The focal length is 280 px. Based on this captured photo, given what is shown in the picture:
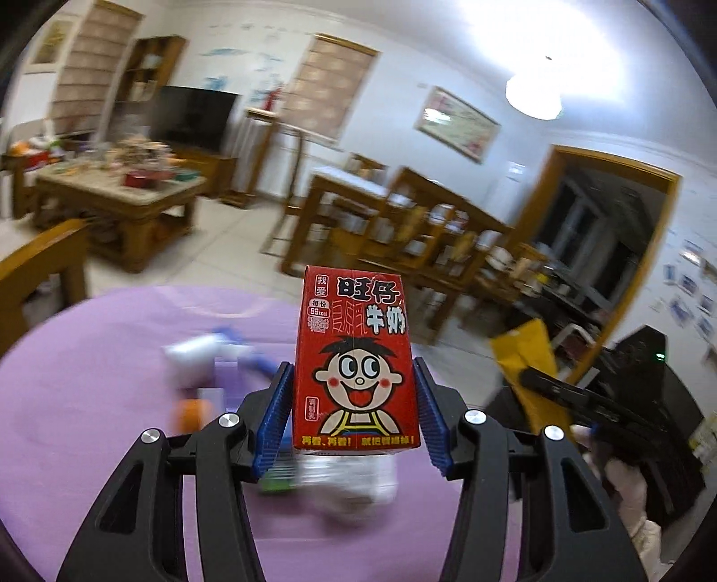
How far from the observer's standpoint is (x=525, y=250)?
246.0 centimetres

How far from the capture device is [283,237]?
97.18 inches

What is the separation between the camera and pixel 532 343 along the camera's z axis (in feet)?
0.691

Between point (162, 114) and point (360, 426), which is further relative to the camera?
point (162, 114)

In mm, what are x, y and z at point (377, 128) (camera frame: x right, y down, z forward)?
(301, -2086, 2891)

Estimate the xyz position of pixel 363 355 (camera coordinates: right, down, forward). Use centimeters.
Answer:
(0.4, 2.3, 11.2)

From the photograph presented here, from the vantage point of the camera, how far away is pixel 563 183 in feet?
10.322

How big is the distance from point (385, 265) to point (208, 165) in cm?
240.1

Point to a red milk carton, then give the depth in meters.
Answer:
[354, 358], 0.111 meters

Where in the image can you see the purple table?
(89, 403)

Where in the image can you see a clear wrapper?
(354, 483)

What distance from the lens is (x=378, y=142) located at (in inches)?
117.39

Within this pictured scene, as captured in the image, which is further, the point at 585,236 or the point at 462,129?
the point at 585,236

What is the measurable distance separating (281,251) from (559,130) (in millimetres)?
3954

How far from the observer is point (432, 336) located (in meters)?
2.033

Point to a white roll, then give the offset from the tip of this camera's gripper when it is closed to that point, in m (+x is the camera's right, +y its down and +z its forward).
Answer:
(192, 358), offset (-0.136, 0.015, 0.074)

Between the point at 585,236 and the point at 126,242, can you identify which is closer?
the point at 126,242

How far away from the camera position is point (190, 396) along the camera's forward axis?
210mm

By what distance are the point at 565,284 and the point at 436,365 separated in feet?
9.947

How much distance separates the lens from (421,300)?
2595 millimetres

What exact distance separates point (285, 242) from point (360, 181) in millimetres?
883
